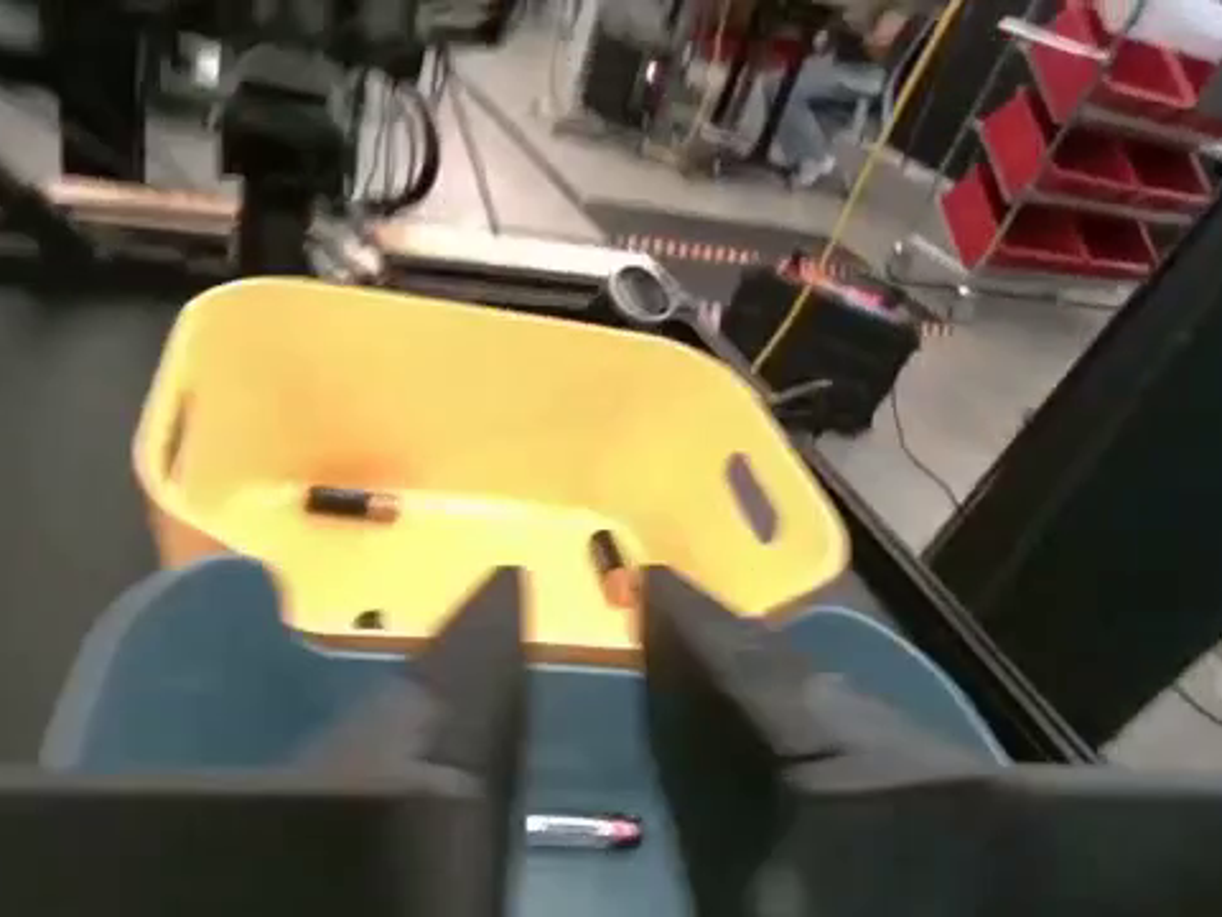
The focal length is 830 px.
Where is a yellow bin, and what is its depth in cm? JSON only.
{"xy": [546, 431], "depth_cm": 47.8}
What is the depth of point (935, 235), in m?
4.283
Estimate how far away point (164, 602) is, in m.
0.235
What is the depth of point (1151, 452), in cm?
115.4
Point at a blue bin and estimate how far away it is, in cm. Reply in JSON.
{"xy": [199, 691], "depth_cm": 26.4}
